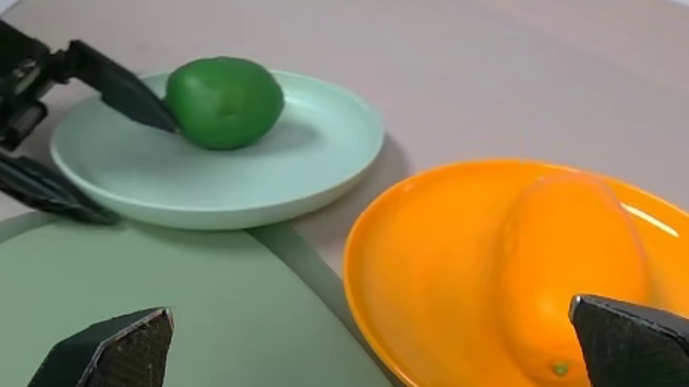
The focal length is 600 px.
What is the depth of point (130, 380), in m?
0.082
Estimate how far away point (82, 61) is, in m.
0.339
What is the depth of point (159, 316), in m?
0.095
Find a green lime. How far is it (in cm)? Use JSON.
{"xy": [226, 102], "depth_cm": 33.8}
